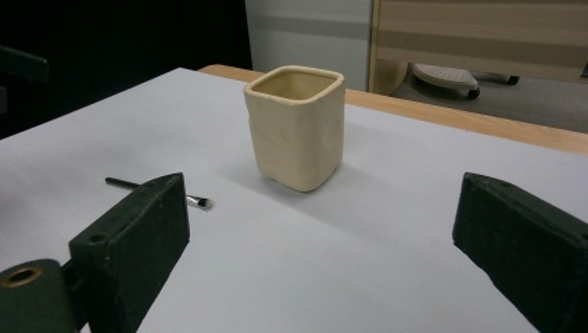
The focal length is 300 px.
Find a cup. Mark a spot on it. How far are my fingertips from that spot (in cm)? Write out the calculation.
Where the fingertips would meet: at (317, 183), depth ≈ 11.2 cm
Cup: at (298, 128), depth ≈ 26.7 cm
Ahead = object depth - fingertip depth = 26.7 - 11.2 = 15.5 cm
Right of the fingertips ≈ -0.4 cm
Down from the fingertips ≈ -4.0 cm
Total distance = sqrt(ahead^2 + right^2 + down^2) = sqrt(15.5^2 + (-0.4)^2 + (-4.0)^2) = 16.0 cm
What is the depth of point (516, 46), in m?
1.170
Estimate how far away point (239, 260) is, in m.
0.261
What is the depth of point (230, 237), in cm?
28.1
